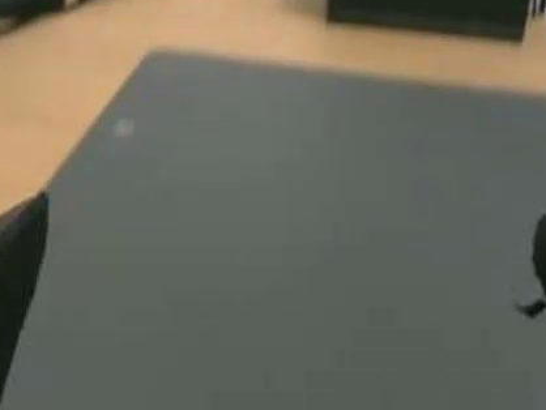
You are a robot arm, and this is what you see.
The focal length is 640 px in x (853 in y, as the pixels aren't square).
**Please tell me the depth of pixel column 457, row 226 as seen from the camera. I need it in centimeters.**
34.4

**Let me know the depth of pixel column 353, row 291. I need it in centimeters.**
28.8

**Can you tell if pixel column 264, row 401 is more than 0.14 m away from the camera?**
yes

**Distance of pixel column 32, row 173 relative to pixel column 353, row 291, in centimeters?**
18.7

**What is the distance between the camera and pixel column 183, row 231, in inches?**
12.5

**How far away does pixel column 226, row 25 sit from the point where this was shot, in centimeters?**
63.1

